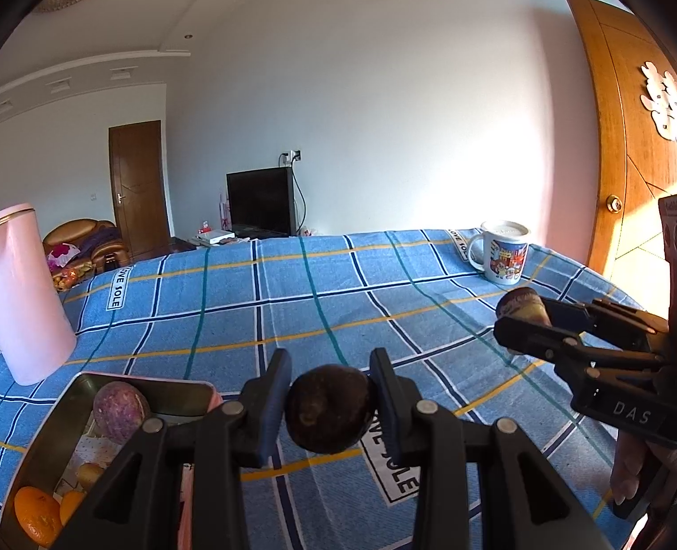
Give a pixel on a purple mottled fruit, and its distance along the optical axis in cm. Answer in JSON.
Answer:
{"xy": [121, 411], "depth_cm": 12.5}

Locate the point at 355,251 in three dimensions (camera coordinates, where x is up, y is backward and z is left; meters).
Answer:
(0.038, -0.442, -0.028)

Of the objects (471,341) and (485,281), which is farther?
(485,281)

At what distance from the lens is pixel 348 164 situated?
56.48 inches

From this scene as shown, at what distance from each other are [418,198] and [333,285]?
40.04 inches

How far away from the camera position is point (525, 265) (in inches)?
17.22

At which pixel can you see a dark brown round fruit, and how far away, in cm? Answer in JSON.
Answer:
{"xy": [331, 413], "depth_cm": 8.8}

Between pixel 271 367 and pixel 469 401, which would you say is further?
pixel 469 401

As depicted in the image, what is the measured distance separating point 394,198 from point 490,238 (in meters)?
0.982

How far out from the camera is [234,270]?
382 millimetres

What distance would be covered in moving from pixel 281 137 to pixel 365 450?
1.924 metres

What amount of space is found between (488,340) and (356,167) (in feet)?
4.340

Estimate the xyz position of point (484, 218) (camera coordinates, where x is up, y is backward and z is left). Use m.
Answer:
(0.253, -1.065, -0.646)

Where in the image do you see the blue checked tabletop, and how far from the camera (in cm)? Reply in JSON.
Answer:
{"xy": [320, 295], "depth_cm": 37.6}

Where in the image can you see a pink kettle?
(24, 295)

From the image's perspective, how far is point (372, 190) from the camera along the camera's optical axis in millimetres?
1397

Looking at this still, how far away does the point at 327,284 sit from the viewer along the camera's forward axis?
392 mm

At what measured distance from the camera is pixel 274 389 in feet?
0.286

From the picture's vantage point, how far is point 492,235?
400mm

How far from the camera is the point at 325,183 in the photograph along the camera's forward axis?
62.31 inches

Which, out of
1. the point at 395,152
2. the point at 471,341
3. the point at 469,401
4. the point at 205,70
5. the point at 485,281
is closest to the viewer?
the point at 469,401

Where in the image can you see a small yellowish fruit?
(89, 475)

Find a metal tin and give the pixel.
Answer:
[49,423]
